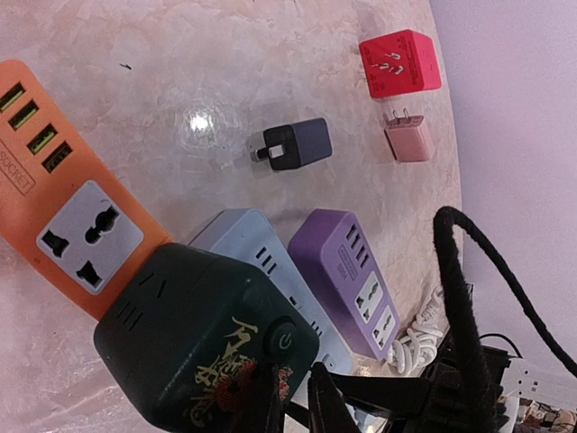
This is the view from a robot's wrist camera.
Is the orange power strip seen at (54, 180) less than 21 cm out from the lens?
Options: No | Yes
Yes
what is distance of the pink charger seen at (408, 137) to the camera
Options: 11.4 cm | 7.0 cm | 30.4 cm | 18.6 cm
30.4 cm
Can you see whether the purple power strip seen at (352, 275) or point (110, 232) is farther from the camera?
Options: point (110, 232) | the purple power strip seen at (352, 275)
the purple power strip seen at (352, 275)
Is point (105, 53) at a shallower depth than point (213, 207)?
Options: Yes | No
Yes
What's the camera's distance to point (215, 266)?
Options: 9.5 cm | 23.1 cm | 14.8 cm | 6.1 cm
9.5 cm
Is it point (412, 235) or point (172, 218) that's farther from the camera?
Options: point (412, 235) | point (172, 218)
point (412, 235)
